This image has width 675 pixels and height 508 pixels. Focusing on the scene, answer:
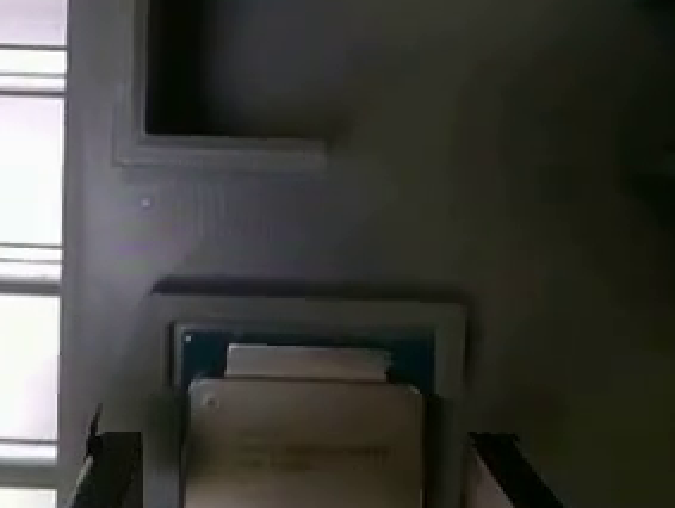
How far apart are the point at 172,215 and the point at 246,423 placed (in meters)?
0.041

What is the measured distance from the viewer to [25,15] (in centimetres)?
17.8

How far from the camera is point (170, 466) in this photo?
0.566 ft

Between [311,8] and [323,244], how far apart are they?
0.147ft

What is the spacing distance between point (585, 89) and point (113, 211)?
3.65 inches

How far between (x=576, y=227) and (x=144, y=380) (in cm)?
8.7

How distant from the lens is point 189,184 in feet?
0.582

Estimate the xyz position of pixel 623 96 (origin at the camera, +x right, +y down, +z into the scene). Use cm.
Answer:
(5.4, -3.0, 18.4)

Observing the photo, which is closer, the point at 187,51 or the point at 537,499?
the point at 537,499

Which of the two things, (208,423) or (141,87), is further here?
(208,423)

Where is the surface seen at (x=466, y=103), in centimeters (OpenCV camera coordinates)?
(2.4, -2.9, 18.1)

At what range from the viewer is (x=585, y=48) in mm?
182

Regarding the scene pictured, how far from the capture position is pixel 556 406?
0.625 feet

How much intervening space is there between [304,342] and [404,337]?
0.059 feet

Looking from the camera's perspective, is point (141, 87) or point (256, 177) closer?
point (141, 87)

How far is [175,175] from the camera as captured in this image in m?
0.177

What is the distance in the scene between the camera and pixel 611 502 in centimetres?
19.5

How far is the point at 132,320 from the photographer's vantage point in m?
0.179

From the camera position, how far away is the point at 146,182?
0.579ft

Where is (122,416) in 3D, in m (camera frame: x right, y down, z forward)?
(-0.041, 0.031, 0.179)
